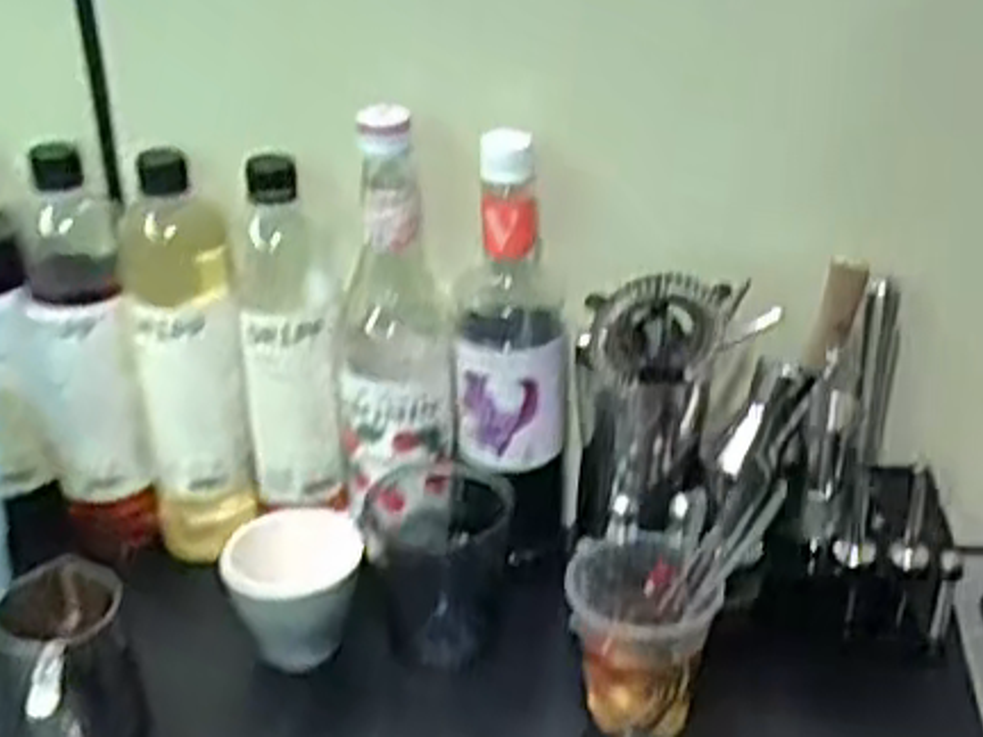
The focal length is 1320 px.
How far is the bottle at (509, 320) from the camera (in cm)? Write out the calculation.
Edges: (514, 128), (511, 564)
True size ≈ 26.7 cm
Apparent size = √((514 - 511)² + (564 - 128)²) = 436 px
Distance from the camera = focal length · true size / apparent size = 1320 · 26.7 / 436 = 80.8 cm
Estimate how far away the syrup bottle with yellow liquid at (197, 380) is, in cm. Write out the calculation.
Edges: (160, 147), (213, 563)
True size ≈ 26.3 cm
Apparent size = √((213 - 160)² + (563 - 147)²) = 419 px
Distance from the camera = focal length · true size / apparent size = 1320 · 26.3 / 419 = 82.9 cm
